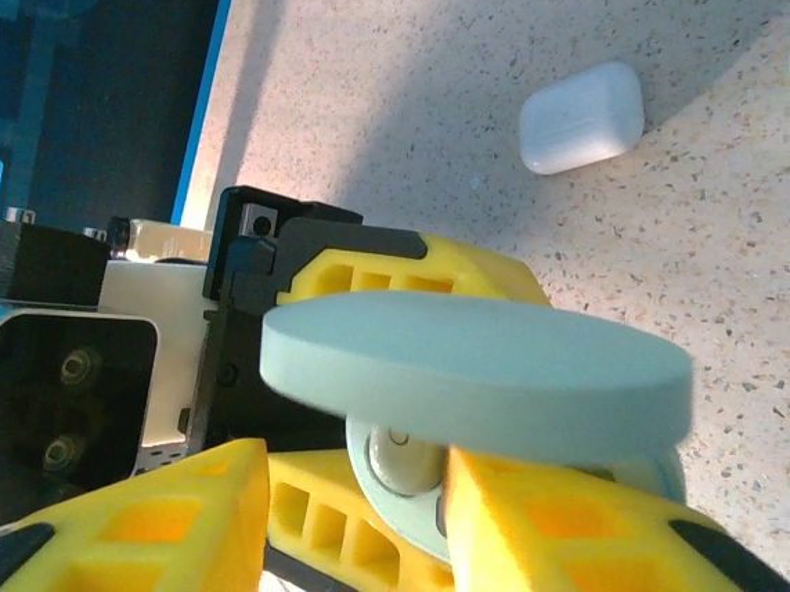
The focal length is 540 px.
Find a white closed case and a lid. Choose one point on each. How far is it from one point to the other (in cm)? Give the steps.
White closed case: at (581, 116), depth ≈ 24.9 cm
Lid: at (472, 364), depth ≈ 5.8 cm
Gap in the image plane ≈ 12.3 cm
Depth gap = 24.9 - 5.8 = 19.1 cm
Total distance = √(gap in the image plane² + depth gap²) = √(12.3² + 19.1²) = 22.7 cm
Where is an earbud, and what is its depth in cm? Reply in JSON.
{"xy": [401, 457], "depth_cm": 9.9}
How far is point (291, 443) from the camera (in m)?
0.151
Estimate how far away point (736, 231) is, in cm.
21.3
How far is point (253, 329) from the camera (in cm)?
14.5
